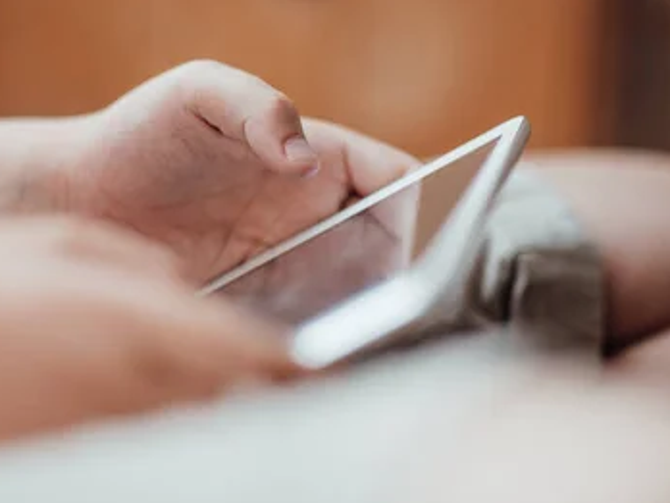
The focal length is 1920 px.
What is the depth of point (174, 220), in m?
0.816
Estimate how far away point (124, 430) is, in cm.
65.3
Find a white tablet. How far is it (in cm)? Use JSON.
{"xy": [384, 257], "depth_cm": 78.9}
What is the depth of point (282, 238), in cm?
82.8
